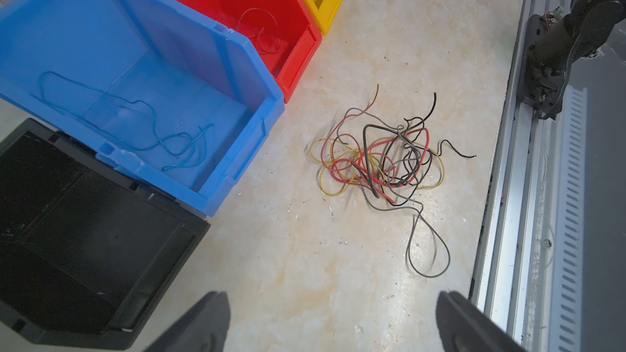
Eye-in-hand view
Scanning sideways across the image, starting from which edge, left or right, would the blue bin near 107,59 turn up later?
right
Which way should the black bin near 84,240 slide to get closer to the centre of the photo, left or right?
right
